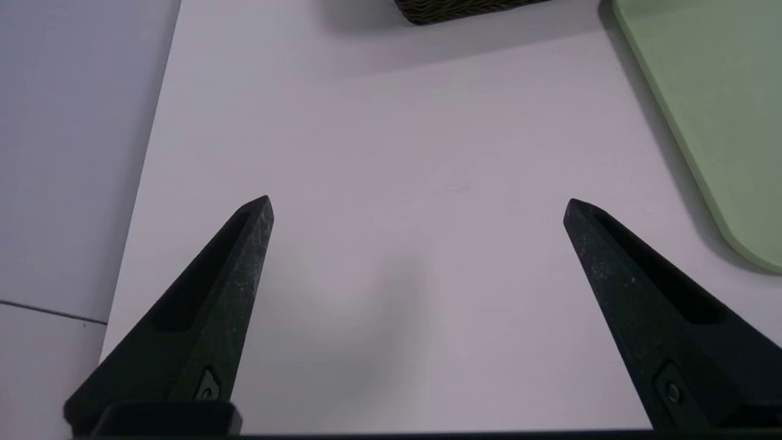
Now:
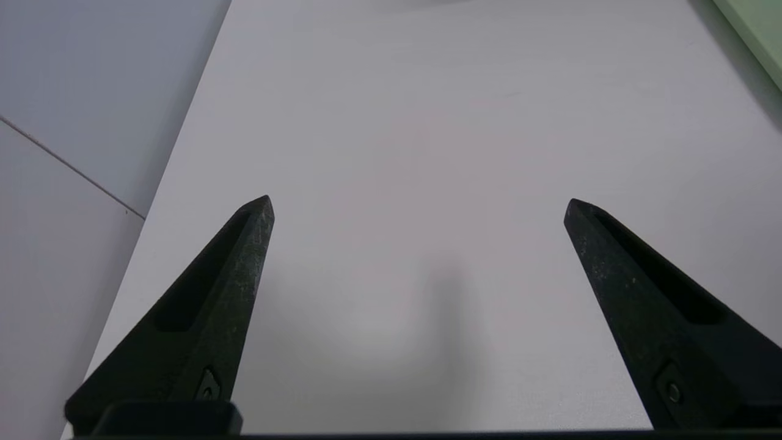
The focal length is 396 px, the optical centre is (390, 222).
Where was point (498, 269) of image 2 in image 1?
[454, 387]
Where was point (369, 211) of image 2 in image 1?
[332, 322]
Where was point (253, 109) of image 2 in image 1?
[209, 196]
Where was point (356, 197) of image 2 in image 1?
[319, 305]
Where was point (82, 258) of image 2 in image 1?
[50, 390]
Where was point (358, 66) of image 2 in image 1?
[312, 145]
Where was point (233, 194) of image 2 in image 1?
hidden
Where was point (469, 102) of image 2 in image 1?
[424, 195]
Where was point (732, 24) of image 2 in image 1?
[667, 113]
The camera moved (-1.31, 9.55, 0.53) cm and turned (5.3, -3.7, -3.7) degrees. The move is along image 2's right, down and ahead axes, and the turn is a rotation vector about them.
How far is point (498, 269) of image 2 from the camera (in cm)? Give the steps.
Same point in image 1: (454, 387)
Lens distortion: small
Without the rotation = (454, 387) rotated by (-5.3, 3.7, 3.7) degrees = (471, 439)
Disparity in y = 439 - 269 = 170 px
Pixels from centre = 439 - 222 = 217 px
Depth = (focal length × move down - pixels from centre × move ahead) / disparity = (396 × 9.55 - 217 × 0.53) / 170 = (3781.8 - 115.01) / 170 = 3666.79 / 170 = 21.6 cm
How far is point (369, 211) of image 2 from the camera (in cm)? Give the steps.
Same point in image 1: (332, 322)
Lens distortion: small
Without the rotation = (332, 322) rotated by (-5.3, 3.7, 3.7) degrees = (349, 358)
Disparity in y = 358 - 211 = 147 px
Pixels from centre = 358 - 222 = 136 px
Depth = (focal length × move down - pixels from centre × move ahead) / disparity = (396 × 9.55 - 136 × 0.53) / 147 = (3781.8 - 72.08) / 147 = 3709.72 / 147 = 25.2 cm
